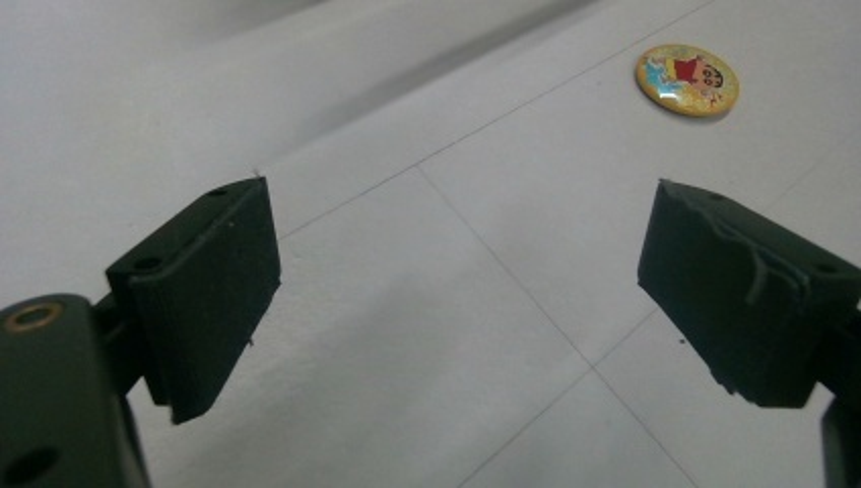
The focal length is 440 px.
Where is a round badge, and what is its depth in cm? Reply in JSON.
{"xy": [685, 78], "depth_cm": 18.9}
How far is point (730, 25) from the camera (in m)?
0.219
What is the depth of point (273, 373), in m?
0.125
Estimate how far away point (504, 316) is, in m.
0.140
